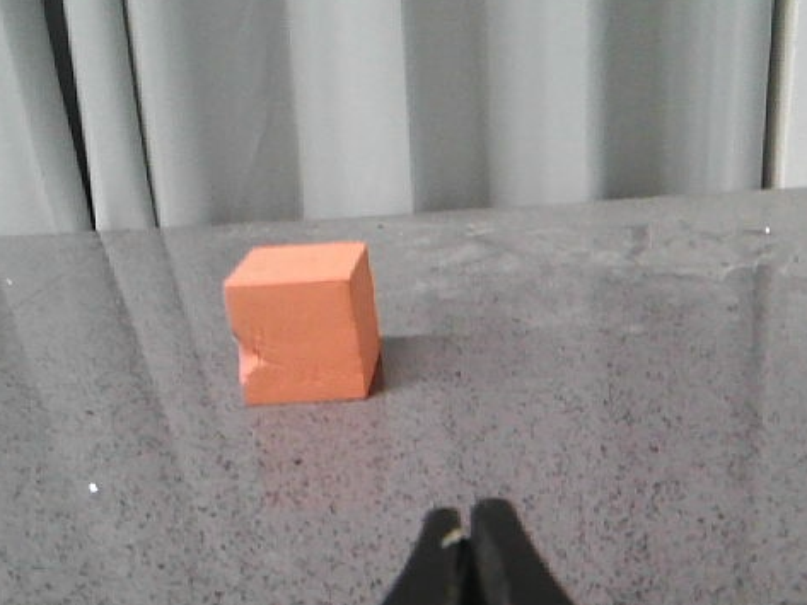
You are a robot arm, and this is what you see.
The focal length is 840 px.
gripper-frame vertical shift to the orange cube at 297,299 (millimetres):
down: 47
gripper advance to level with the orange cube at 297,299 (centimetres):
26.8
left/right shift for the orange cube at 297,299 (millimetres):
left: 82
